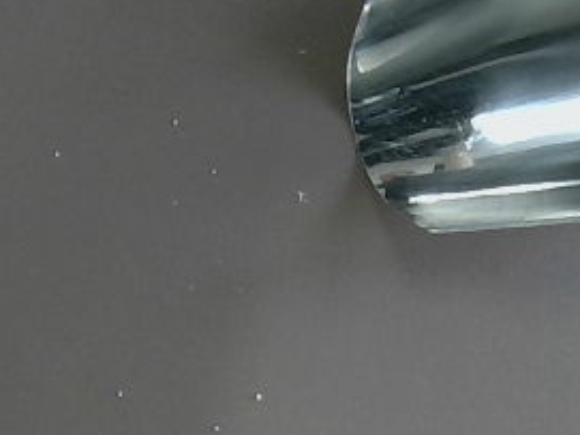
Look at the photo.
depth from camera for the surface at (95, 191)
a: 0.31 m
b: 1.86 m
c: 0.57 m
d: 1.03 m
a
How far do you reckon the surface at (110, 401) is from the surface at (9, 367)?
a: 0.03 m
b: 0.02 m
a
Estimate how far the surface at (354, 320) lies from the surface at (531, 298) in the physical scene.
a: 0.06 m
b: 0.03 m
a
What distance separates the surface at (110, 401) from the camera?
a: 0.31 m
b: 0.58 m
a
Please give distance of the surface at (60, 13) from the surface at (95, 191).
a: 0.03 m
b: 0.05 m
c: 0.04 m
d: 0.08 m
b
